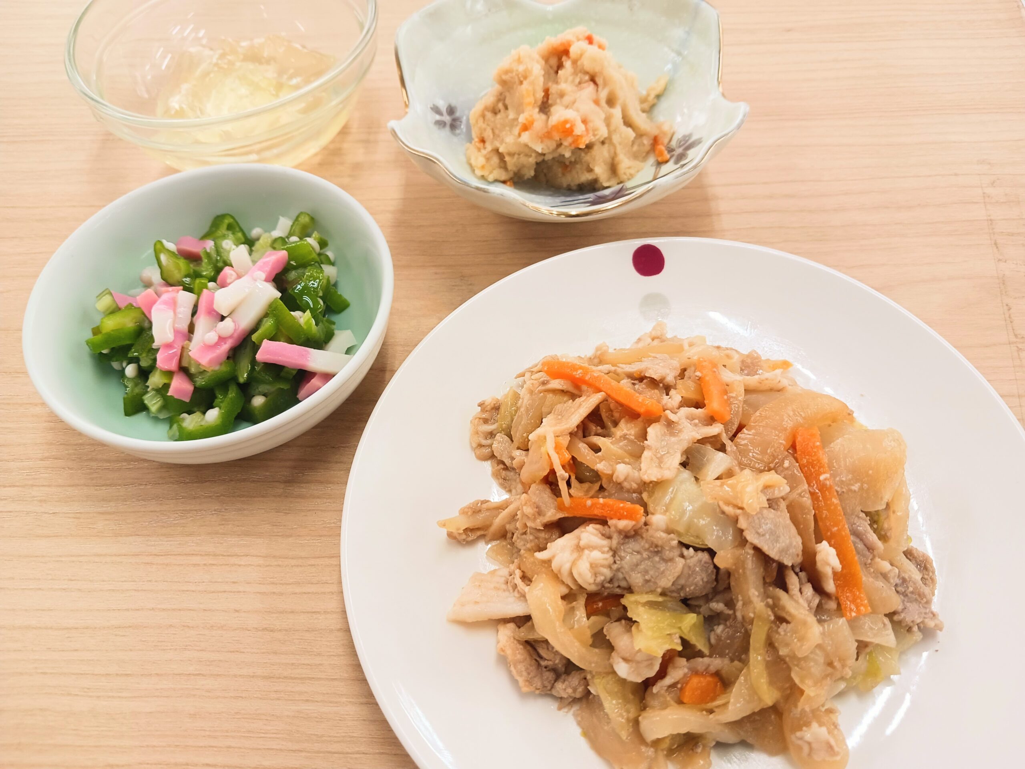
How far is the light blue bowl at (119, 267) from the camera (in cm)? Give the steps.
Endpoints: (25, 314), (389, 314)
Actual size ≈ 13.4 cm
Size in pixels = 389 - 25 = 364 px
Focal length ≈ 800 px
Depth = focal length × actual size / size in pixels = 800 × 13.4 / 364 = 29.5 cm
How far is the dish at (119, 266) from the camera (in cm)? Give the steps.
Endpoints: (25, 310), (391, 308)
Actual size ≈ 13.5 cm
Size in pixels = √((391 - 25)² + (310 - 308)²) = 366 px
Depth = focal length × actual size / size in pixels = 800 × 13.5 / 366 = 29.5 cm
